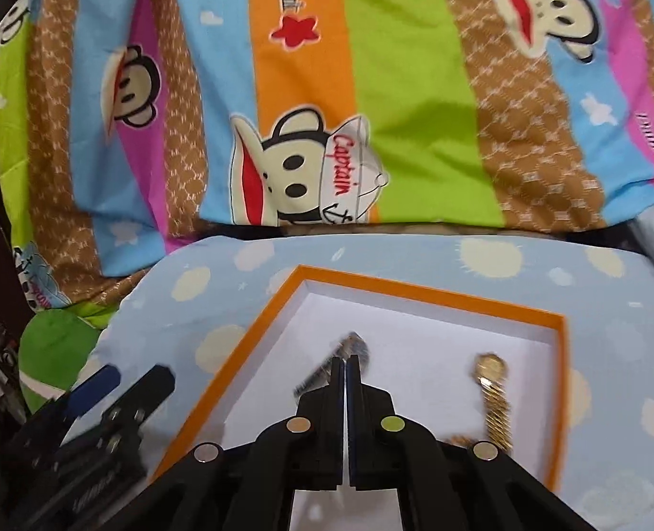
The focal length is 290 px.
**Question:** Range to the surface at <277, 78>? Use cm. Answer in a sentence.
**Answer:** The camera sees the surface at <277, 78> at a depth of 33.4cm.

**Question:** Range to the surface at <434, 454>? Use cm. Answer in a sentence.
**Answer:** The camera sees the surface at <434, 454> at a depth of 5.7cm.

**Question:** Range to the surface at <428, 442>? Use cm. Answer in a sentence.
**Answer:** The camera sees the surface at <428, 442> at a depth of 6.2cm.

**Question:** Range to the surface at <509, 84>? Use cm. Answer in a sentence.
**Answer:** The camera sees the surface at <509, 84> at a depth of 26.9cm.

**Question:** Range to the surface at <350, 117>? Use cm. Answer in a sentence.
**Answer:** The camera sees the surface at <350, 117> at a depth of 33.8cm.

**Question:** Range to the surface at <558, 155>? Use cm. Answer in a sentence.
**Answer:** The camera sees the surface at <558, 155> at a depth of 25.2cm.

